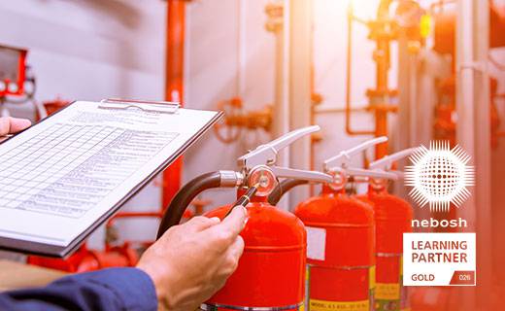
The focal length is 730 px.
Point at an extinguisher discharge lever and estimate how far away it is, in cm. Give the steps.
Location: (273, 149)
Endpoints: (240, 166), (318, 125)
Size in the image = √((318 - 240)² + (166 - 125)²) = 88 px
True size ≈ 13.6 cm
Distance from the camera = focal length × true size / size in the image = 730 × 13.6 / 88 = 112.8 cm
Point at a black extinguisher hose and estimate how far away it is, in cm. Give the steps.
Location: (191, 194)
Endpoints: (156, 237), (230, 171)
Size in the image = √((230 - 156)² + (237 - 171)²) = 99 px
True size ≈ 14.1 cm
Distance from the camera = focal length × true size / size in the image = 730 × 14.1 / 99 = 104.0 cm
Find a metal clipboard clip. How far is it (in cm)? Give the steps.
Location: (141, 105)
Endpoints: (100, 103), (179, 107)
Size in the image = √((179 - 100)² + (107 - 103)²) = 79 px
True size ≈ 11.8 cm
Distance from the camera = focal length × true size / size in the image = 730 × 11.8 / 79 = 109.0 cm
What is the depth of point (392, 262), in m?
1.47
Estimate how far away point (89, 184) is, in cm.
91.2
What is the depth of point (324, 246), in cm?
126.6
